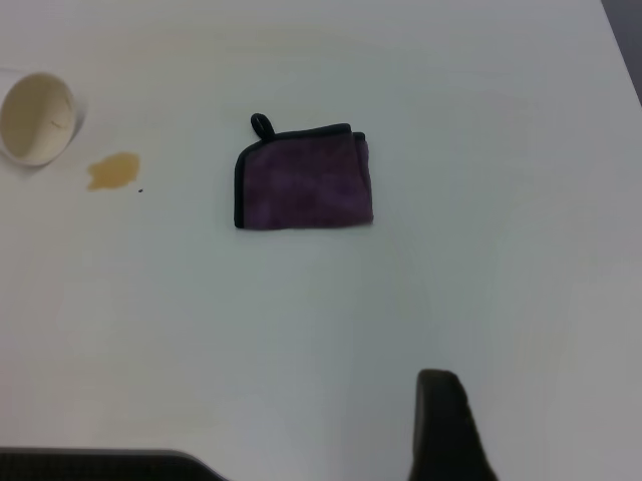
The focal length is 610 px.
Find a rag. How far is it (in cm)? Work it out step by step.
Pixel: (303, 177)
Edge pixels: (235, 171), (369, 171)
Span in the image = 369 − 235 = 134 px
True span ≈ 12.9 cm
Distance = focal length × true span / span in the image = 610 × 12.9 / 134 = 58.7 cm
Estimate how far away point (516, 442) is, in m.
0.455
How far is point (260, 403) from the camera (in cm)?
47.2
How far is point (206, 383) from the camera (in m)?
0.480
